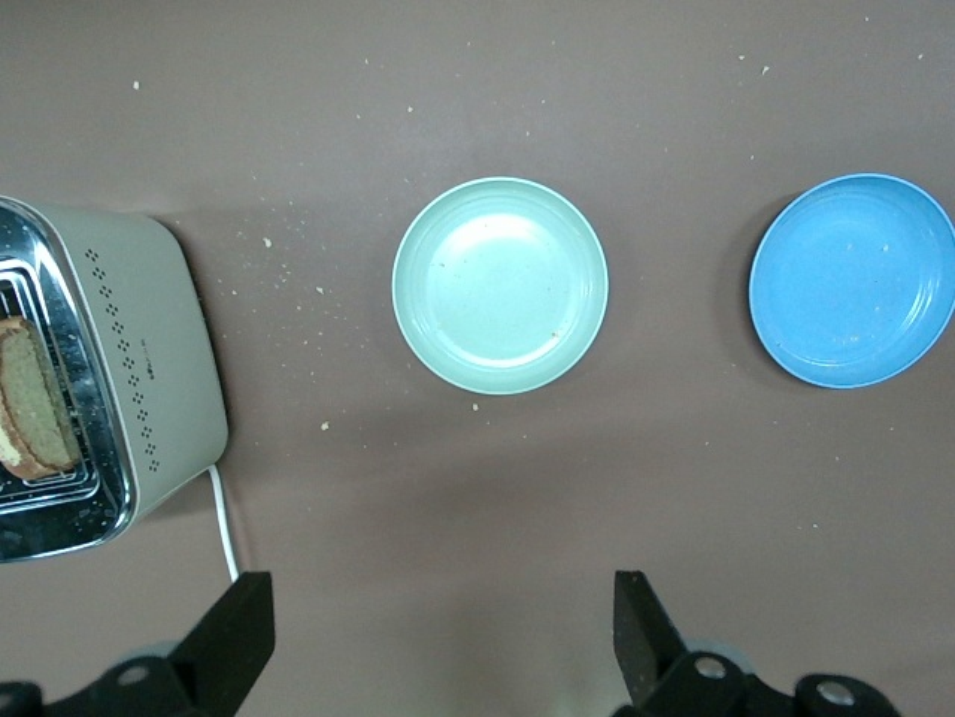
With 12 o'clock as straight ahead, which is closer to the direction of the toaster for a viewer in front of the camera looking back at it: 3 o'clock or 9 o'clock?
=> 3 o'clock.
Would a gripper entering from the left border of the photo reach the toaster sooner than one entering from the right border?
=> Yes.
